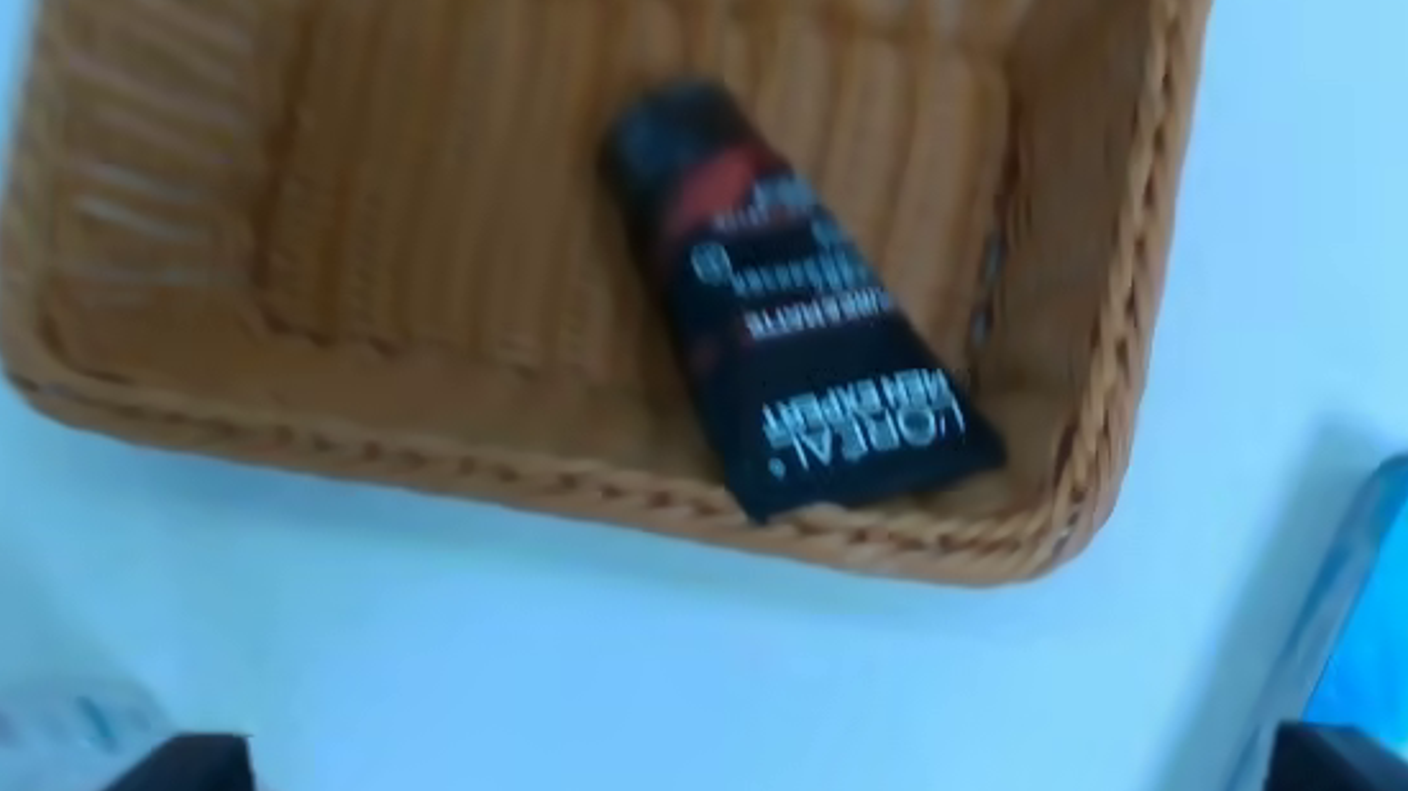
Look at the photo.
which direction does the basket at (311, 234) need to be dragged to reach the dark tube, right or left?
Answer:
Right
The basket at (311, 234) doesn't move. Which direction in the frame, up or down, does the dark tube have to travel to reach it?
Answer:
Up
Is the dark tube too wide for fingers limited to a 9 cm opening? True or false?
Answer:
False
